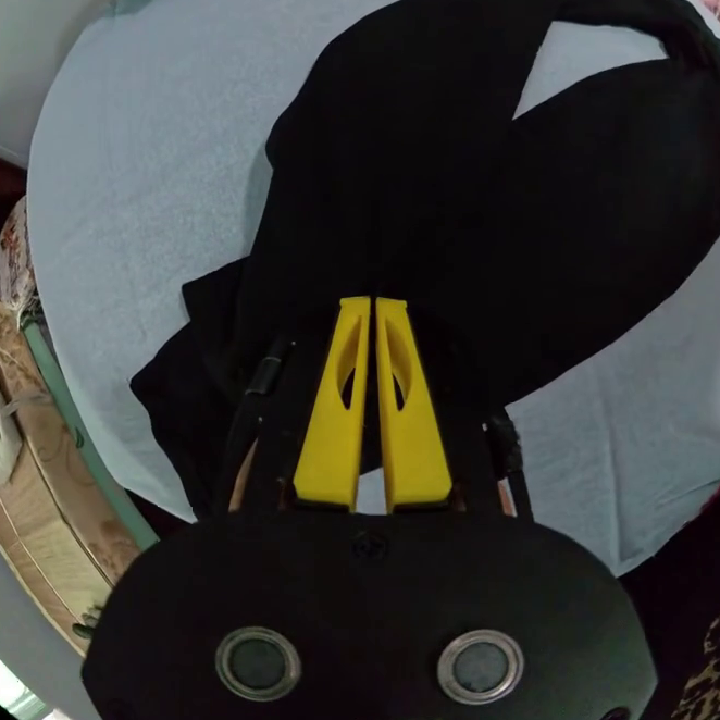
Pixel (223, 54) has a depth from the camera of 6.7 inches.
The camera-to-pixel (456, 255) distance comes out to 6.9 inches.
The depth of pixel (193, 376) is 7.7 inches.
